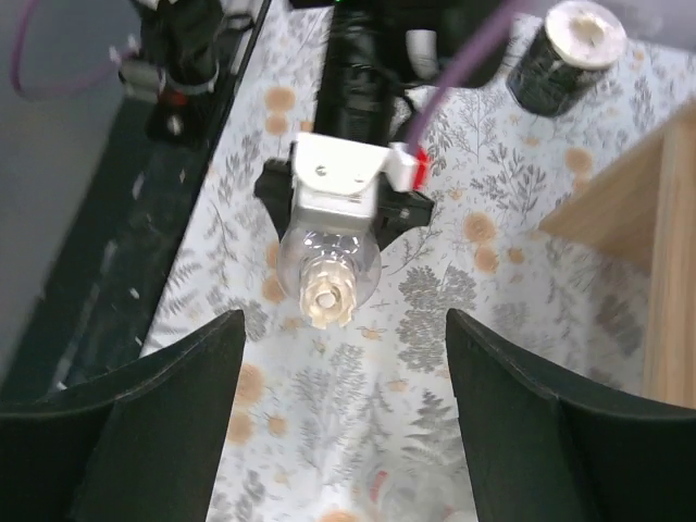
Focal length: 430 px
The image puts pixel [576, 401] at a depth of 2.8 in.
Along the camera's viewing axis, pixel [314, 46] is 23.1 in out.
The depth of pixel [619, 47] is 19.6 in.
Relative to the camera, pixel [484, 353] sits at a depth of 4.2 in.
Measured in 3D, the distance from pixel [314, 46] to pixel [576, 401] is 24.3 in.
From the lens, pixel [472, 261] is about 19.9 in away.
